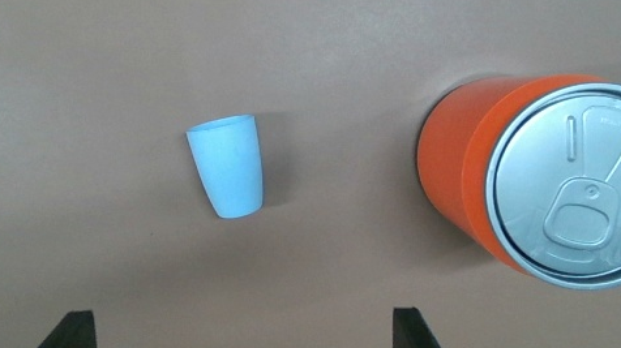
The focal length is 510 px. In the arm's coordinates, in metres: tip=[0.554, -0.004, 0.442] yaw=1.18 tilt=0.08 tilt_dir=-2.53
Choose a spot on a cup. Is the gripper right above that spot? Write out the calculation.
Cup: at (535, 177)
Where the gripper would land: (292, 156)
Error right in the picture: about 0.199 m
Error up in the picture: about 0.004 m
Picture right, in the arm's axes = (cos(yaw), sin(yaw)) = (cos(1.18), sin(1.18)) = (0.381, 0.925)
Picture up, in the arm's axes = (-sin(yaw), cos(yaw)) = (-0.925, 0.381)
Move = error right * picture right + error up * picture up = 0.199 * (0.381, 0.925) + 0.004 * (-0.925, 0.381) = (0.072, 0.186) m
New position = tip + move = (0.554, -0.004) + (0.072, 0.186) = (0.626, 0.182) m
Length of the move = sqrt(0.072^2 + 0.186^2) = 0.199 m
Lined up (within 0.02 m)? 0.199 >= 0.02, so no
